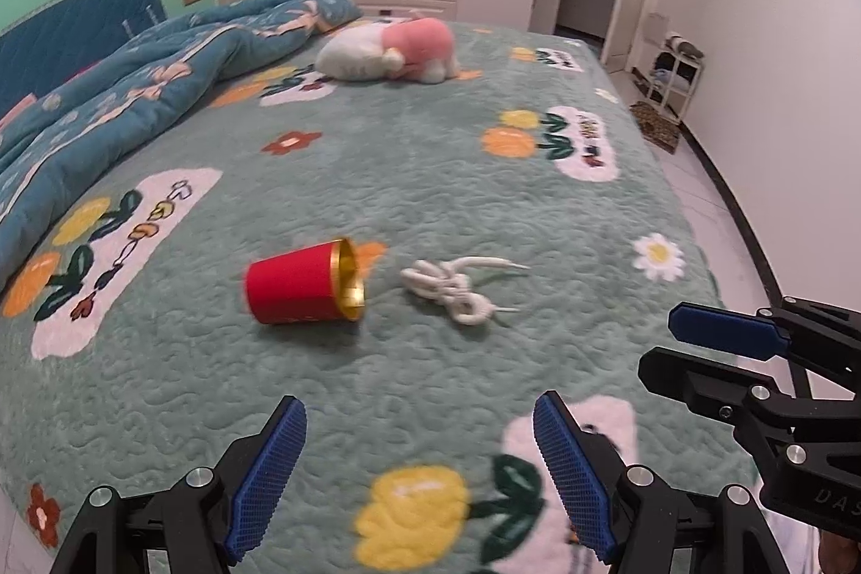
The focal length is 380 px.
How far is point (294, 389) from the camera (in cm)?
26.2
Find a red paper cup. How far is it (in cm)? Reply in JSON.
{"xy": [296, 288], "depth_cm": 25.6}
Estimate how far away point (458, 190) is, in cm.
40.3
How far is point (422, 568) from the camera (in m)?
0.19
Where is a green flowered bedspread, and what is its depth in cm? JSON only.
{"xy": [419, 184], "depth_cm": 40.9}
